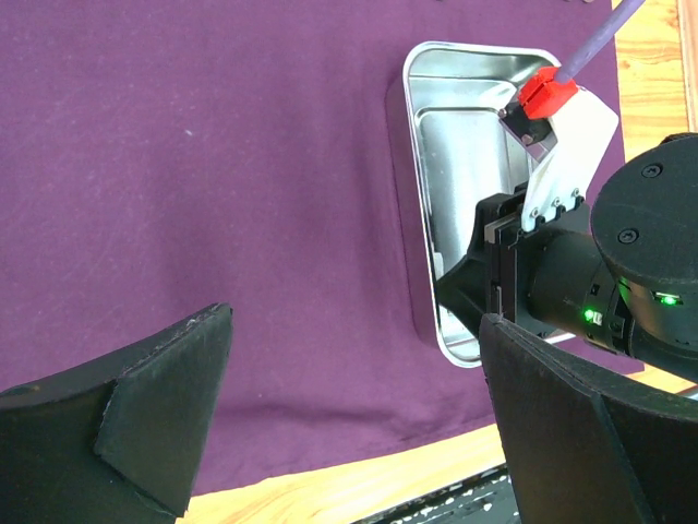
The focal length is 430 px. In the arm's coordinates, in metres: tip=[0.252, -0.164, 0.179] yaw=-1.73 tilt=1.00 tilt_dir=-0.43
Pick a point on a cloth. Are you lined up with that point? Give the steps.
Cloth: pixel (194, 147)
Going straight down, the gripper lands at: (268, 306)
Error right in the picture ≈ -0.054 m
Error up in the picture ≈ 0.105 m
Picture right, in the arm's axes = (cos(yaw), sin(yaw)) = (cos(-1.73), sin(-1.73)) = (-0.159, -0.987)
Picture up, in the arm's axes = (-sin(yaw), cos(yaw)) = (0.987, -0.159)
Move = error right × picture right + error up × picture up = -0.054 × (-0.159, -0.987) + 0.105 × (0.987, -0.159) = (0.112, 0.037) m
Target = tip + move = (0.252, -0.164) + (0.112, 0.037) = (0.364, -0.127) m
Distance to move = √(0.112² + 0.037²) = 0.118 m
Lined up (within 0.02 m)? 0.118 ≥ 0.02, so no
